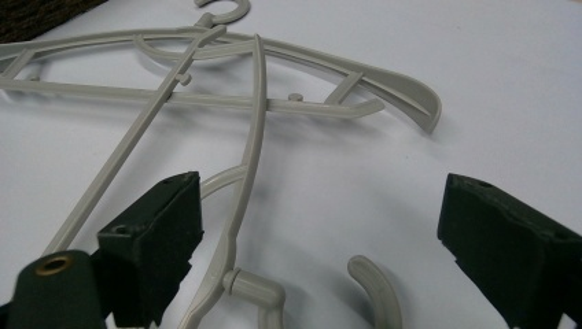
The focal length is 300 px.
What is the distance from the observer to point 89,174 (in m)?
0.214

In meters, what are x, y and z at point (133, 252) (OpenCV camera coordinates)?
(-0.033, 0.019, 0.063)

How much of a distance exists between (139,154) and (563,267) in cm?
23.3

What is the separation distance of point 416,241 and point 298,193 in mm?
74

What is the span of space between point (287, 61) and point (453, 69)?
13.7 cm

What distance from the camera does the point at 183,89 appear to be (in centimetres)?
25.3

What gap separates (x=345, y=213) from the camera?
0.589 ft

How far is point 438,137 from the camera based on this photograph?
20.4 centimetres

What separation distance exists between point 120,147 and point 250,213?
110 mm

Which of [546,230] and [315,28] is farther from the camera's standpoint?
[315,28]

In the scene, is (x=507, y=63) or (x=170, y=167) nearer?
(x=170, y=167)

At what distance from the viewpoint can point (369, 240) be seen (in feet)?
0.553

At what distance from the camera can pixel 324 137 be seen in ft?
0.697

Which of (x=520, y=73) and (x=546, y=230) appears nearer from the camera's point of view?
(x=546, y=230)

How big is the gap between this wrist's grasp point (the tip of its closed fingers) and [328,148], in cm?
9.8

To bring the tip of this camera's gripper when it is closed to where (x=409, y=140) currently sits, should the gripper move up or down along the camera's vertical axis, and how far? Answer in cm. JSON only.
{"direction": "up", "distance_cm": 2.3}

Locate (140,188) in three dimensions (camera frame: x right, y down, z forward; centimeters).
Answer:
(-10.2, 1.7, 20.3)

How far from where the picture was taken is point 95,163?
0.718 feet

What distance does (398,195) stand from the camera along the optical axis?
18.3 cm

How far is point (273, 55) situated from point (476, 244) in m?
0.229

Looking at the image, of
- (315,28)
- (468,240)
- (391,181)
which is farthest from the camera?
(315,28)

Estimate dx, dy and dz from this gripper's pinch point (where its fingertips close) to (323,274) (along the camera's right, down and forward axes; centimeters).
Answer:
(0.9, 5.3, 4.8)

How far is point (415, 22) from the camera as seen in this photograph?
0.278 metres

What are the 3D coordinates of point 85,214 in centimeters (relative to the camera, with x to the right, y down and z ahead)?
(-13.1, 3.2, 19.0)

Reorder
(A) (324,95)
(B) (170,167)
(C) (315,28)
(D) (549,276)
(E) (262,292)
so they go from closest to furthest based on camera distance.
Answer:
1. (D) (549,276)
2. (E) (262,292)
3. (B) (170,167)
4. (A) (324,95)
5. (C) (315,28)

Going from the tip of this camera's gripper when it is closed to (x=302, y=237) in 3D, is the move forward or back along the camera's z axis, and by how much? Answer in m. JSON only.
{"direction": "forward", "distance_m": 0.061}

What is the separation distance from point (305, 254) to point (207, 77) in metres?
0.175
